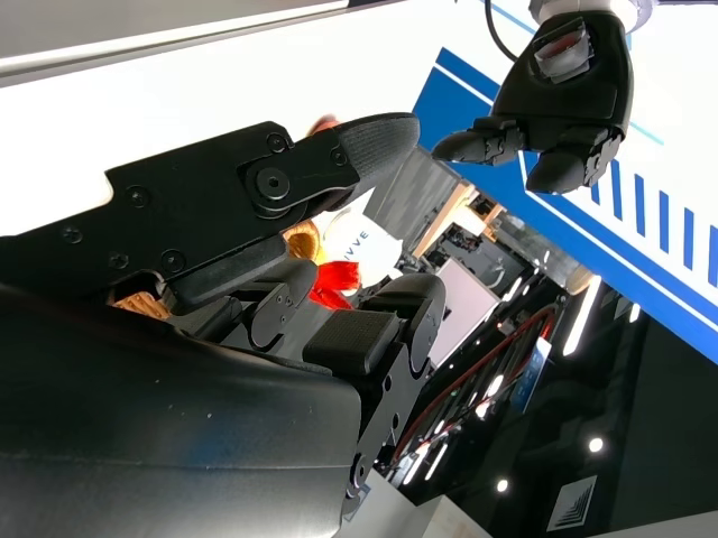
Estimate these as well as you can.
pixel [76, 24] depth - 229 millimetres.
relative depth pixel [72, 129] wrt pixel [198, 266] - 163 millimetres.
true distance pixel [573, 43] to pixel [198, 266] - 310 millimetres.
pixel [35, 117] or pixel [500, 469] in front - Pixel [35, 117].
